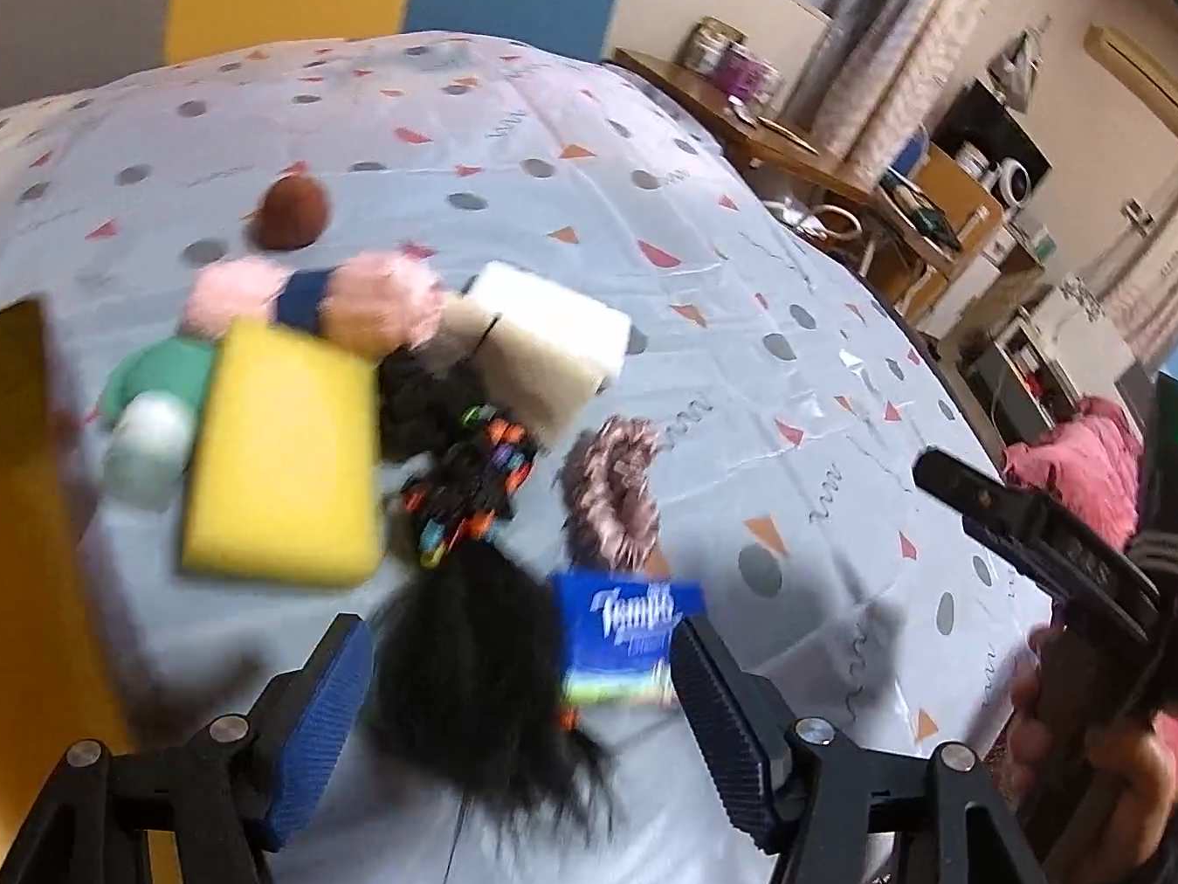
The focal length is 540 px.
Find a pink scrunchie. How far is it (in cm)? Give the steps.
Location: (615, 491)
Edge pixels: (571, 494), (649, 494)
Size in pixels = 649 - 571 = 78 px
Actual size ≈ 3.8 cm
Distance = focal length · actual size / size in pixels = 540 · 3.8 / 78 = 26.3 cm
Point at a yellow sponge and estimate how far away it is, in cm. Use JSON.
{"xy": [281, 470], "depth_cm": 17.3}
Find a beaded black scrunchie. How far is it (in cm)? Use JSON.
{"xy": [470, 485], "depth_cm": 20.5}
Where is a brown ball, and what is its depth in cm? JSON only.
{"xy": [287, 210], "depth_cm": 26.8}
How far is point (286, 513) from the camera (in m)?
0.17
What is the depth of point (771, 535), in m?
0.28
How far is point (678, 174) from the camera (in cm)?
48.7
